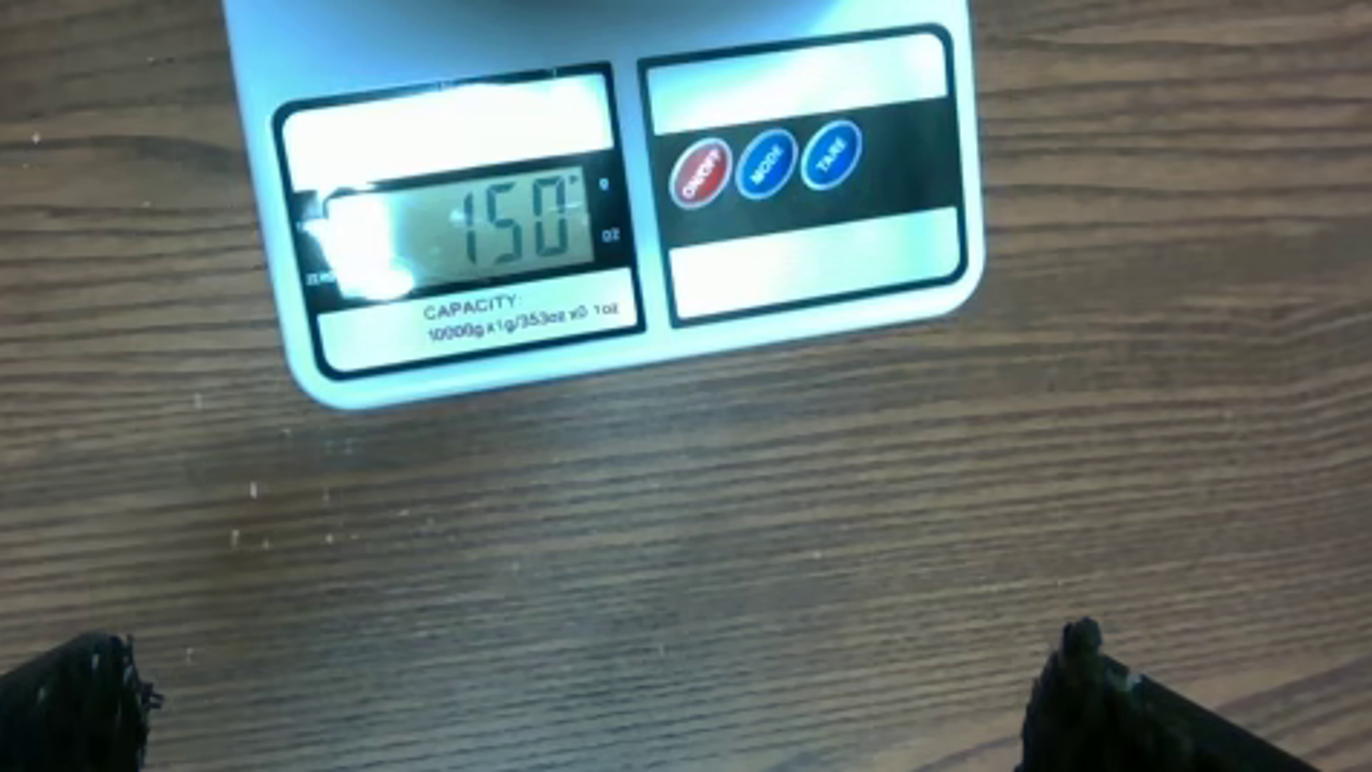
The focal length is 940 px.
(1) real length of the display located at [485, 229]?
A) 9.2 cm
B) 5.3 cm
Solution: B) 5.3 cm
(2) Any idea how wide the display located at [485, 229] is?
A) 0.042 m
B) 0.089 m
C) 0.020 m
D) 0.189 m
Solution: C) 0.020 m
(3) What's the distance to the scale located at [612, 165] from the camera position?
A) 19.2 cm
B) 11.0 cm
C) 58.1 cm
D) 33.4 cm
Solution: A) 19.2 cm
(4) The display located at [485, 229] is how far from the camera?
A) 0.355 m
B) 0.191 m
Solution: B) 0.191 m
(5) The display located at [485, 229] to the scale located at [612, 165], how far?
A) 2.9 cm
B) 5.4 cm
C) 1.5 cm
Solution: A) 2.9 cm
